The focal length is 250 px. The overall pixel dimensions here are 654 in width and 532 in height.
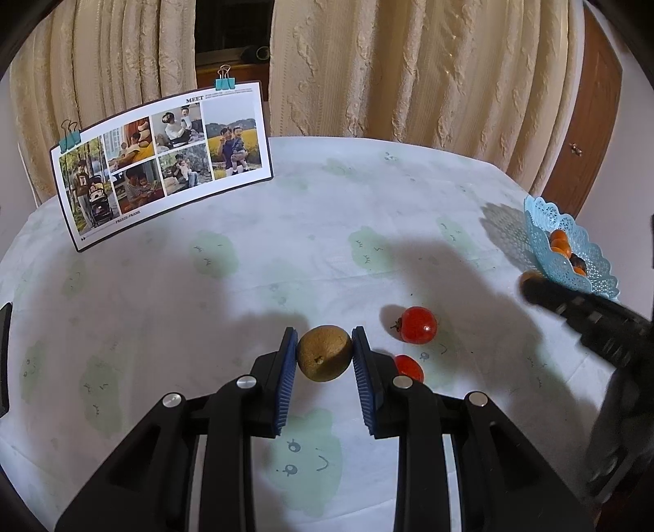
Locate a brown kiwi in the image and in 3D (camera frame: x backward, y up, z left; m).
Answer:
(323, 353), at (-0.106, -0.036, 0.000)

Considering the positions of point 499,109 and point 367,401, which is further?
point 499,109

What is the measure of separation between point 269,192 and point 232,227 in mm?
79

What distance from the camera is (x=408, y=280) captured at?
218 millimetres

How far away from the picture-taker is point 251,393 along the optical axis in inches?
2.81

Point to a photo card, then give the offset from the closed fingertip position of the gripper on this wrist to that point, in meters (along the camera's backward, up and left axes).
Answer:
(163, 164), offset (-0.106, 0.161, 0.192)

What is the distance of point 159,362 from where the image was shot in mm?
143

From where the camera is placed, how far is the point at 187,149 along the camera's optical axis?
9.74 inches

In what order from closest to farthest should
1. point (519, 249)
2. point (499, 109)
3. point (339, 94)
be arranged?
point (519, 249) < point (339, 94) < point (499, 109)

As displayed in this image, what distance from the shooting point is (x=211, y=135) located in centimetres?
25.7

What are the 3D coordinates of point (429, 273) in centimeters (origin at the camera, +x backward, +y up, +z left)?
(-22.7, -0.3, -10.1)

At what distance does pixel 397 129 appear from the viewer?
22.42 inches

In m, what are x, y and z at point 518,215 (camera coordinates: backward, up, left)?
(-0.350, 0.099, -0.355)

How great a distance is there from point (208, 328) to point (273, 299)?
5.6 centimetres

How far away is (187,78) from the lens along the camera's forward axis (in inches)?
15.13

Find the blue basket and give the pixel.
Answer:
(572, 233)

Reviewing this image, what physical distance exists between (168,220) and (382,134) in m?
0.59

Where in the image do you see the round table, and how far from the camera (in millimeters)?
[368, 205], 298 millimeters

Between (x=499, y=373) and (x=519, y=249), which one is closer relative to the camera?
(x=499, y=373)

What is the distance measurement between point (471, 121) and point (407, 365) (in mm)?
897

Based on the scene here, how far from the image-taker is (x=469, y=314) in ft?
0.64
